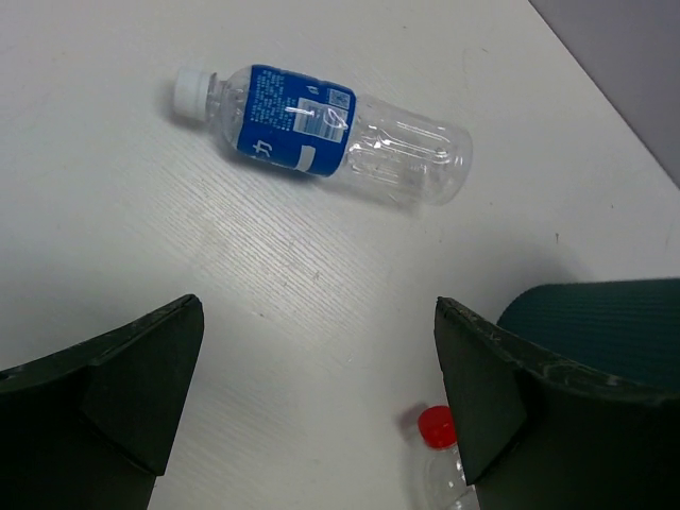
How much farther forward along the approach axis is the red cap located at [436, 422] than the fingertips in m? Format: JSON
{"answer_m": 0.023}
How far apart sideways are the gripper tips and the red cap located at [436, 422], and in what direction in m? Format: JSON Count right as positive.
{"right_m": 0.085}
